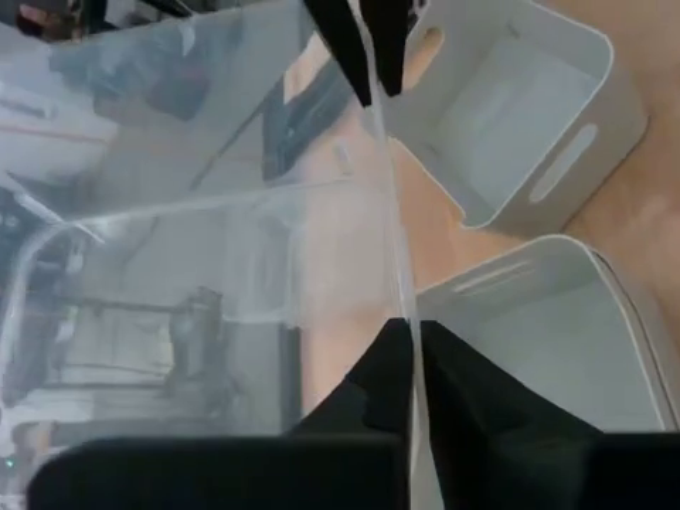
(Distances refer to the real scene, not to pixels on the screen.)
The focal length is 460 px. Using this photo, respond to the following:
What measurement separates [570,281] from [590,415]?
0.284 feet

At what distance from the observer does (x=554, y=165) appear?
0.877ft

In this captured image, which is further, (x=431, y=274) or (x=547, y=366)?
(x=431, y=274)

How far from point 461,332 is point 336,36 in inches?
10.08

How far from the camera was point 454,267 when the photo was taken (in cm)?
40.1

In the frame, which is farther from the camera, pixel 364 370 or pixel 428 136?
pixel 428 136

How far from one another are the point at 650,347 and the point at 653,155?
14.0 cm

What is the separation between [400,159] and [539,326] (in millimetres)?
249

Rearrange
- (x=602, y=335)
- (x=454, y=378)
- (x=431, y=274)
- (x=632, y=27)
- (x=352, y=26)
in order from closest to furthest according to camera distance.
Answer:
1. (x=454, y=378)
2. (x=352, y=26)
3. (x=602, y=335)
4. (x=632, y=27)
5. (x=431, y=274)

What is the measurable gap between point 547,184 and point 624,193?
0.050 m

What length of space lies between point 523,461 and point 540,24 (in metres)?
0.351

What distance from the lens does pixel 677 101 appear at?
0.908 ft

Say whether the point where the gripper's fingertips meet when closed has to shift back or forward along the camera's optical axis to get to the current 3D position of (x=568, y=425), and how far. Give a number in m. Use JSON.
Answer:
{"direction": "back", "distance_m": 0.053}

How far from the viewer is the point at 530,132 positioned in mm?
361

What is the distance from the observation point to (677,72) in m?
0.280

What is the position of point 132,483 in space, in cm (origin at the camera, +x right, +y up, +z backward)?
(-1.6, -1.8, -3.6)

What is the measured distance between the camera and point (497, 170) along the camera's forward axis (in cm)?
38.0

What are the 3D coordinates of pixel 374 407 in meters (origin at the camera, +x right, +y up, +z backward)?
(0.005, -0.021, -0.063)

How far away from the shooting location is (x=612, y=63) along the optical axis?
0.236m

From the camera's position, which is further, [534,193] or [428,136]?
[428,136]

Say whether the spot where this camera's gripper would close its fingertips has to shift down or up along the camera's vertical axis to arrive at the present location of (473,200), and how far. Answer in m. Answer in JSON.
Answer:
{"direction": "up", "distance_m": 0.067}

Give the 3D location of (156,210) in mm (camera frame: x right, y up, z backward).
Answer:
(-96, 24, -252)

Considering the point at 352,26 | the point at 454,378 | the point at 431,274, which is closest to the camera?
the point at 454,378

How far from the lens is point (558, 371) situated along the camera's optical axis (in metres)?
0.295

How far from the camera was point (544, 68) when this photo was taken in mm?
361

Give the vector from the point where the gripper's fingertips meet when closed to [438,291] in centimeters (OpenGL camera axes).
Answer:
(4.2, -0.2, -17.5)

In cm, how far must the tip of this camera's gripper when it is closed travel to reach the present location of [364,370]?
3.6
